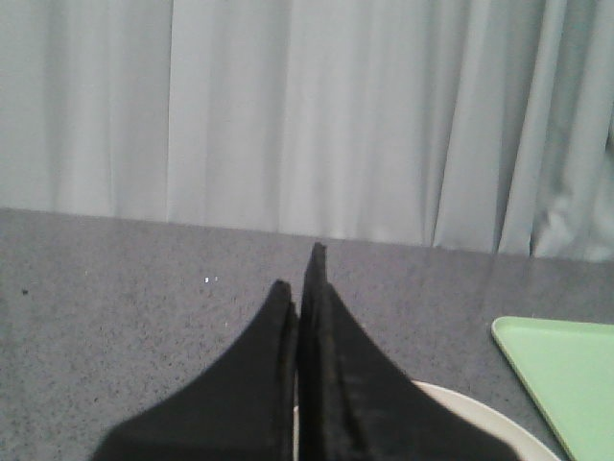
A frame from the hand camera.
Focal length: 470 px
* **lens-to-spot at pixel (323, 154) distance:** 74.3cm
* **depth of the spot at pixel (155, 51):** 68.8cm
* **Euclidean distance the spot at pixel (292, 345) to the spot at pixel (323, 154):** 65.0cm
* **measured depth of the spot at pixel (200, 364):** 45.4cm
